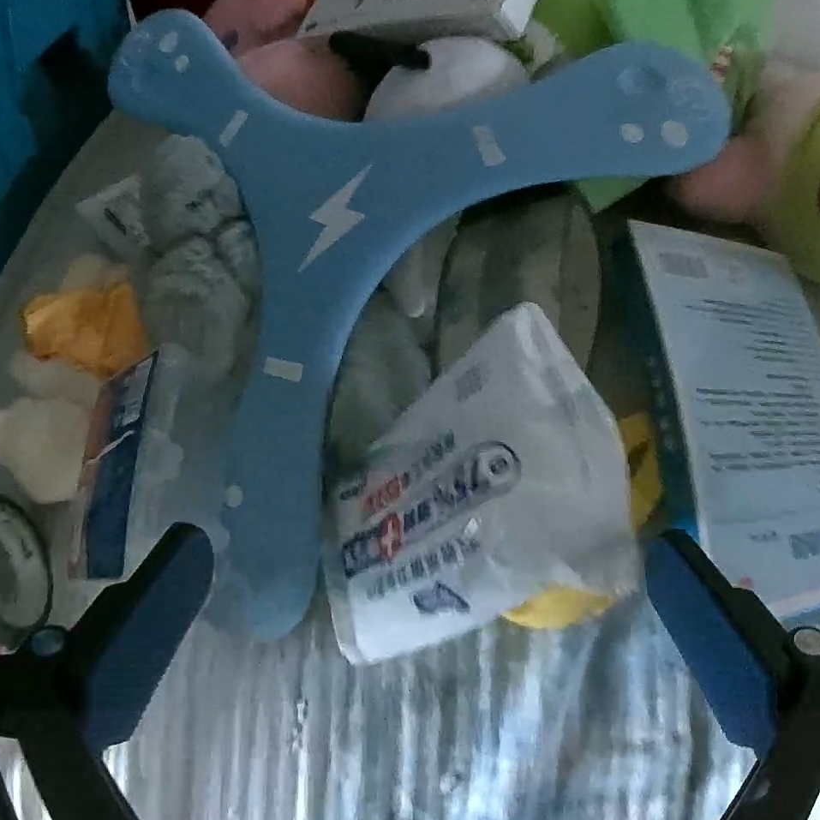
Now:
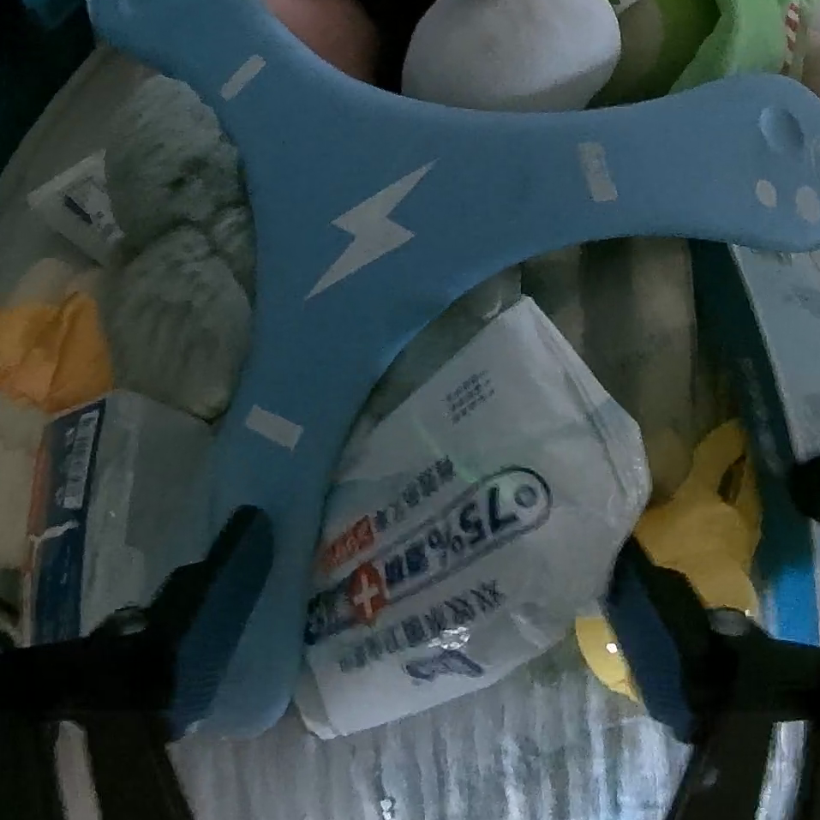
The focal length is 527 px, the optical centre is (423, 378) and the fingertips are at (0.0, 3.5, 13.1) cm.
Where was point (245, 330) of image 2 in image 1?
[241, 311]
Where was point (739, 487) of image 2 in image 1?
[639, 465]
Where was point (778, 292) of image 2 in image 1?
[682, 298]
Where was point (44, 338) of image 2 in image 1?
[94, 318]
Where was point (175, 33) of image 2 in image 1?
[175, 100]
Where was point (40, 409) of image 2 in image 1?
[93, 373]
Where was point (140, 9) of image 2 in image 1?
[146, 86]
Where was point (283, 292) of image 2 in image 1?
[281, 271]
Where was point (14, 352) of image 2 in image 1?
[68, 329]
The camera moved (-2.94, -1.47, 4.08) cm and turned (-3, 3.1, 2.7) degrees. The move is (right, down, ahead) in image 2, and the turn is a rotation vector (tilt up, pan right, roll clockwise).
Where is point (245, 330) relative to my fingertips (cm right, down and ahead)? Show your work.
In image 1: (241, 311)
Lens distortion: too large to triangulate
Estimated depth: about 11.1 cm
Right of the camera: about -3.9 cm
Down from the camera: about -1.1 cm
Offset = (right, down, depth) - fingertips = (-3.9, -1.1, 11.1) - (0.0, 3.5, 13.1) = (-3.9, -4.6, -2.0) cm
Would the fingertips close on that exact spot? no
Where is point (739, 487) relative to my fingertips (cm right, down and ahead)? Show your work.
In image 1: (639, 465)
Lens distortion: too large to triangulate
Estimated depth: about 13.0 cm
Right of the camera: about 9.1 cm
Down from the camera: about 3.2 cm
Offset = (right, down, depth) - fingertips = (9.1, 3.2, 13.0) - (0.0, 3.5, 13.1) = (9.1, -0.3, -0.1) cm
Would the fingertips close on that exact spot? no
